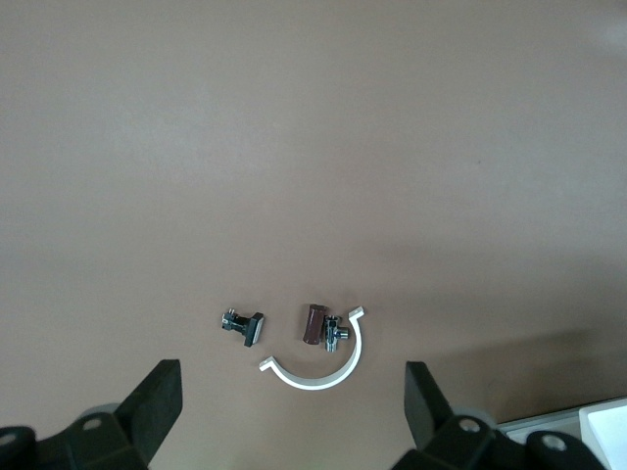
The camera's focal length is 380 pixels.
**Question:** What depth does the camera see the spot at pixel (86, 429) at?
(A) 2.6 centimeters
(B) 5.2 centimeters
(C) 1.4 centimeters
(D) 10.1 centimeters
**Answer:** D

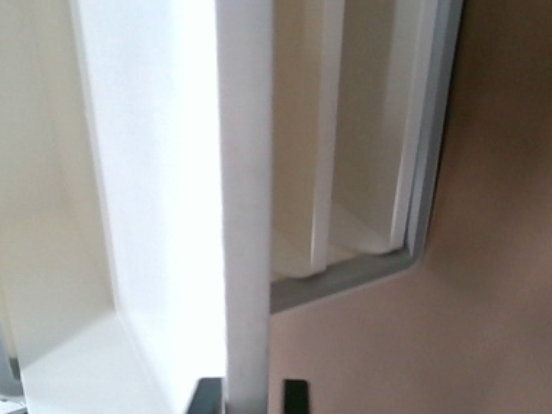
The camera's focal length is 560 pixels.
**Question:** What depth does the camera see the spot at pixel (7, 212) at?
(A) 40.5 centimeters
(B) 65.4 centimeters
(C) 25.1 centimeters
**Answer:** A

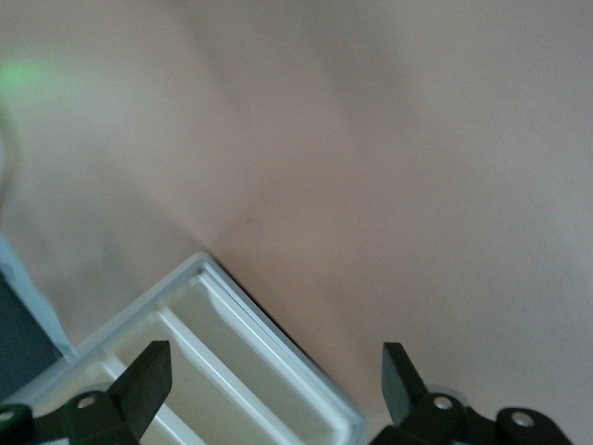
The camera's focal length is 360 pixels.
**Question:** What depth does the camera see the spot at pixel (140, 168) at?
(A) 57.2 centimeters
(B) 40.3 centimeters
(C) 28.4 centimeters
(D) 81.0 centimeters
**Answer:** B

